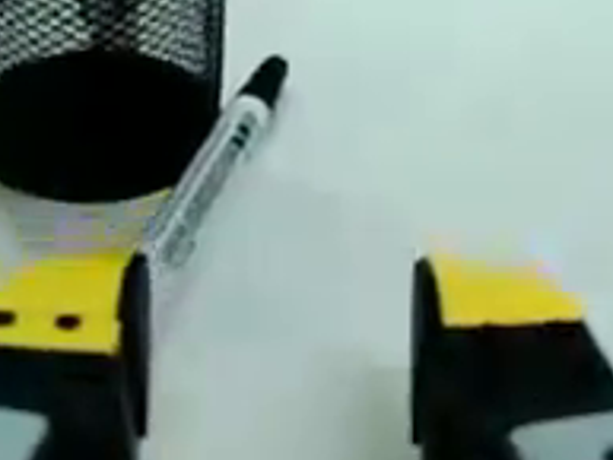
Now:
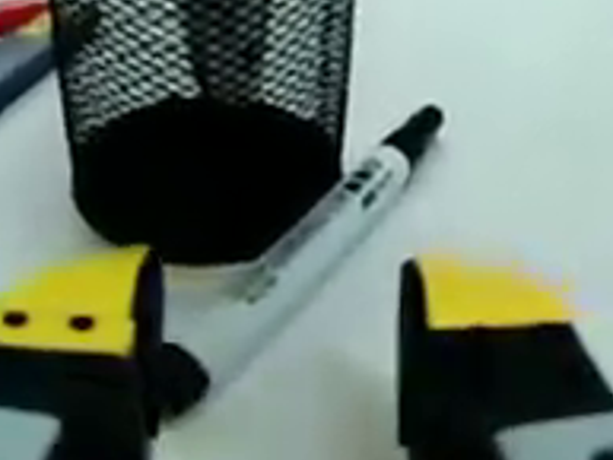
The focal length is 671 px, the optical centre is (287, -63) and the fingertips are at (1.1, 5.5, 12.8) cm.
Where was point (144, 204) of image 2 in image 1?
[38, 150]
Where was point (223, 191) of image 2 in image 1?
[108, 138]
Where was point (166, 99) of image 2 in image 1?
[62, 51]
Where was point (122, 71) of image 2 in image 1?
[17, 22]
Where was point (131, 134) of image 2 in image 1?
[28, 83]
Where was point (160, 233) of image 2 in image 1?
[52, 176]
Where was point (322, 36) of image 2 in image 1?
out of view
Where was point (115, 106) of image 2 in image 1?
[14, 55]
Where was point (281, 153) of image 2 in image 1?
[162, 104]
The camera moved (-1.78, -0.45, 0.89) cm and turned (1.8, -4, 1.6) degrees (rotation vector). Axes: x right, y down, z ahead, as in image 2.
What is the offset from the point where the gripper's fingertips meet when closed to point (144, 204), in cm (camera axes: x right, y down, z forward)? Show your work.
Match in image 1: (38, 150)
Lens distortion: too large to triangulate
Estimated depth: about 15.0 cm
Right of the camera: about -3.5 cm
Down from the camera: about 6.5 cm
Offset = (right, down, depth) - fingertips = (-3.5, 6.5, 15.0) - (1.1, 5.5, 12.8) = (-4.6, 1.0, 2.2) cm
Is that point where the fingertips would close? no
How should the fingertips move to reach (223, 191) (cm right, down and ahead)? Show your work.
Match in image 1: (108, 138)
Lens distortion: too large to triangulate
Estimated depth: about 15.0 cm
Right of the camera: about -1.5 cm
Down from the camera: about 6.0 cm
Offset = (right, down, depth) - fingertips = (-1.5, 6.0, 15.0) - (1.1, 5.5, 12.8) = (-2.6, 0.5, 2.2) cm
Is that point where the fingertips would close? no
